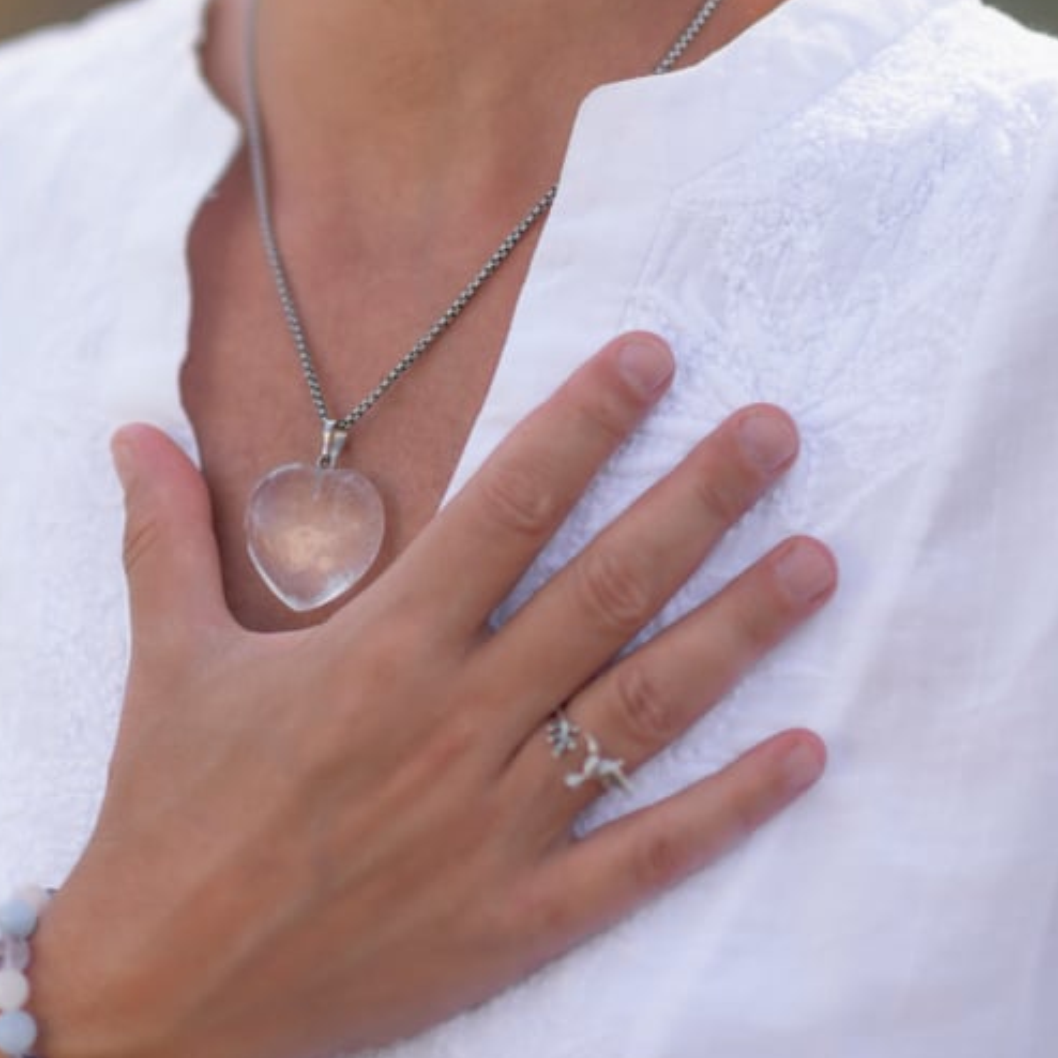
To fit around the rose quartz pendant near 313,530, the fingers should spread 2.9 centimetres.
